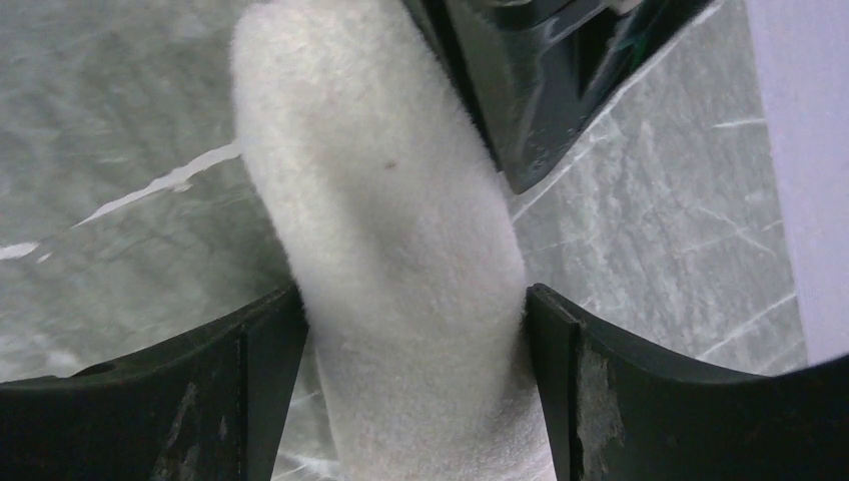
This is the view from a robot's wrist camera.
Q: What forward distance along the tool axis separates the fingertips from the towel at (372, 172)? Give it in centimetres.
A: 0.9 cm.
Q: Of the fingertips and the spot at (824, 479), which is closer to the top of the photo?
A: The fingertips.
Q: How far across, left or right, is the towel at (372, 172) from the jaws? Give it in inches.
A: Left: 0.4 in.
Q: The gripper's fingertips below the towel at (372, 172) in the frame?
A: Yes.
